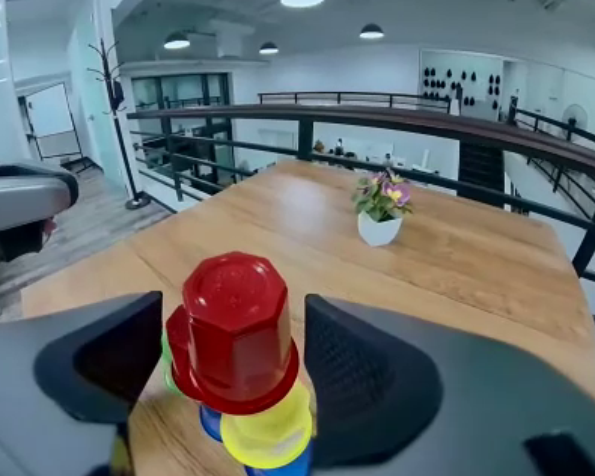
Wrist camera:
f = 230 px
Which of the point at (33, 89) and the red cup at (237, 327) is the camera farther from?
the point at (33, 89)

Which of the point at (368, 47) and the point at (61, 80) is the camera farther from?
the point at (368, 47)

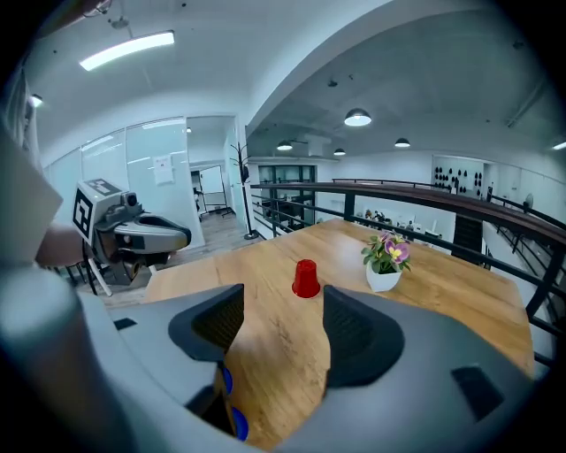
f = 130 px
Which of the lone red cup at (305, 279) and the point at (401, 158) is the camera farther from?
the point at (401, 158)

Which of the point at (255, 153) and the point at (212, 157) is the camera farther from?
the point at (255, 153)

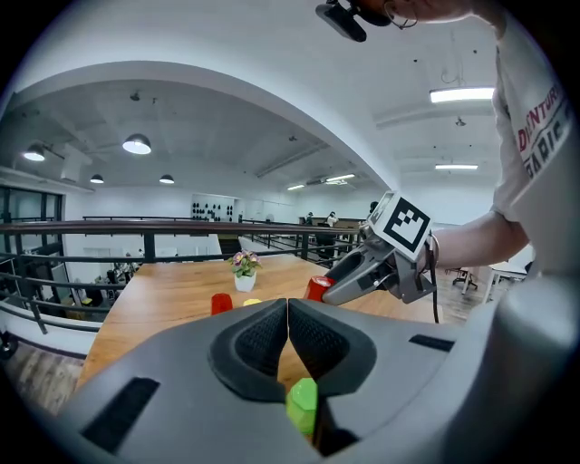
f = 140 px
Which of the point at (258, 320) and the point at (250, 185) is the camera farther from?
the point at (250, 185)

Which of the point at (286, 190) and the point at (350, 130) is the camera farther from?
the point at (286, 190)

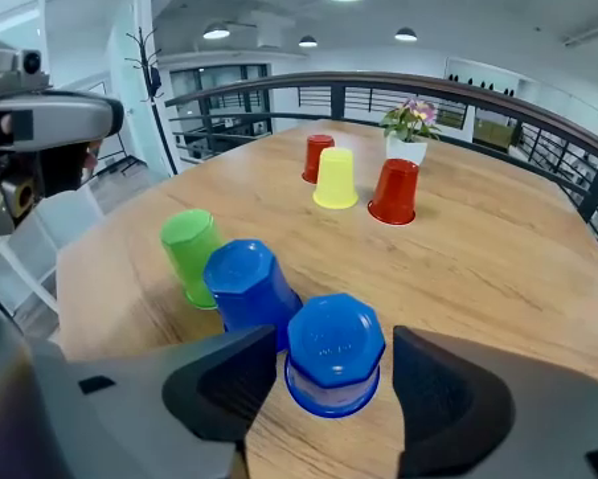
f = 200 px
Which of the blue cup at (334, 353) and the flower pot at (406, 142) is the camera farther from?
the flower pot

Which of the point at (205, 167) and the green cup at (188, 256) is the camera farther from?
the point at (205, 167)

